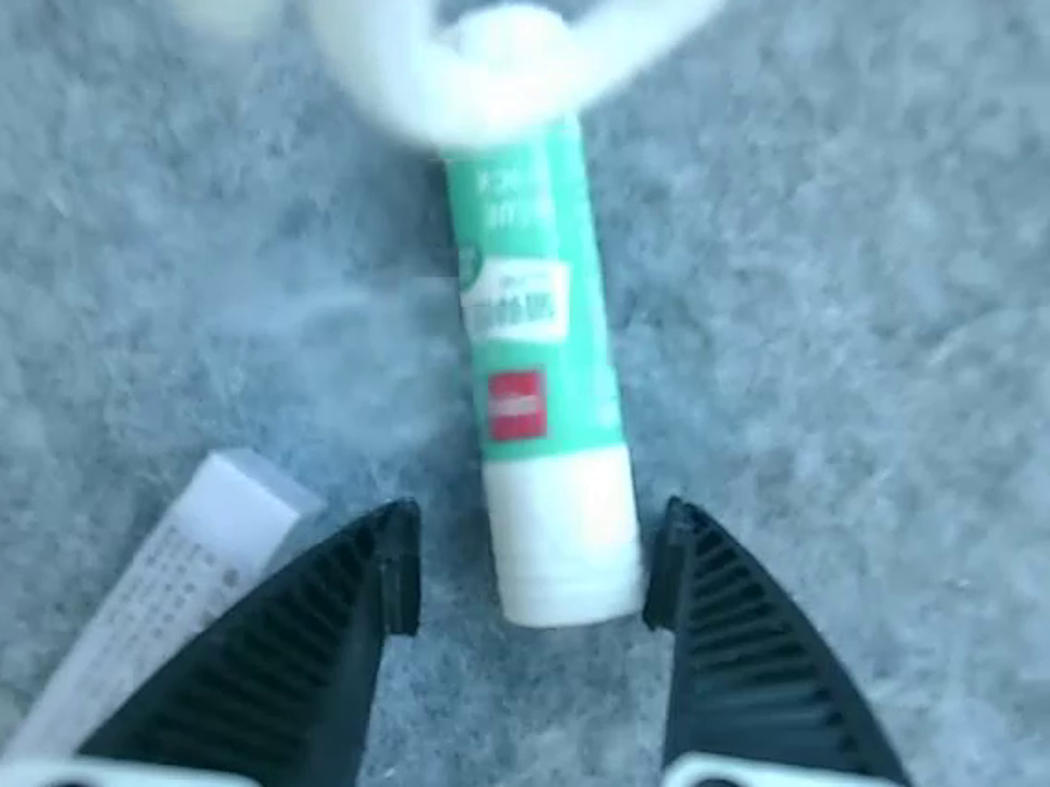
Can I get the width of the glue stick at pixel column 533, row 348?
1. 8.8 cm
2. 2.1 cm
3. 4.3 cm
2
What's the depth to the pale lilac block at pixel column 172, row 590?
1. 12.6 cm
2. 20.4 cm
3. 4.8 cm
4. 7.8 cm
1
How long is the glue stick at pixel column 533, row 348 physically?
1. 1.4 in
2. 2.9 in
2
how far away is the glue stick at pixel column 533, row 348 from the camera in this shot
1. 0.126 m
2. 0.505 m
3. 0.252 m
1
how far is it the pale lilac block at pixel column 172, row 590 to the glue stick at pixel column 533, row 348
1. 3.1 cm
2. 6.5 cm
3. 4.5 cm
2
